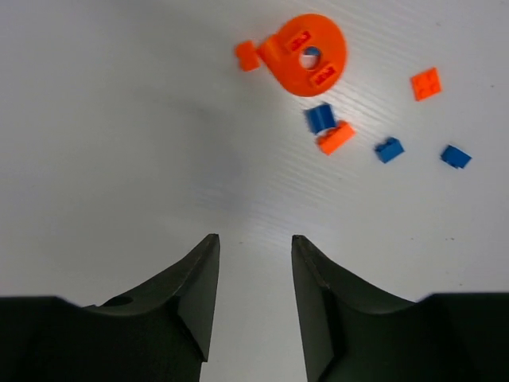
1. Does the end effector need a leftward or rightward shift to align with the orange brick at (426, 85)?
right
2. If I wanted my jaws lined up with the small blue brick at (453, 155), how far would I slide sideways (centimeters)?
right 13.8 cm
3. Would the hand remain short of the small blue brick at (453, 155) following a 4 cm forward move along its axis?
yep
4. Going 20 cm along the direction the fingers point: short of the orange brick at (426, 85) still?
nope
